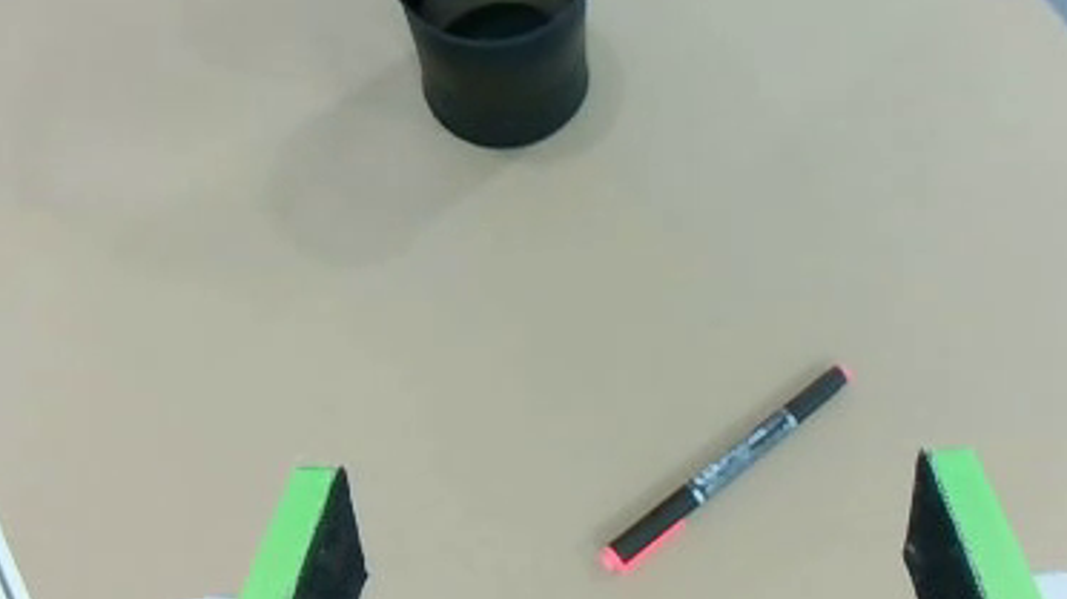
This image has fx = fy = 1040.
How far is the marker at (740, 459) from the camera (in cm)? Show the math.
Physical size ≈ 13.6 cm
Edge pixels: (606, 569), (848, 371)
Size in the image = sqrt((848 - 606)^2 + (569 - 371)^2) = 313 px
Depth = focal length * physical size / size in the image = 1040 * 13.6 / 313 = 45.2 cm
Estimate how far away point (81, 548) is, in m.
0.41
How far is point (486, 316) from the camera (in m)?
0.46
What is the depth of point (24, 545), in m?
0.41
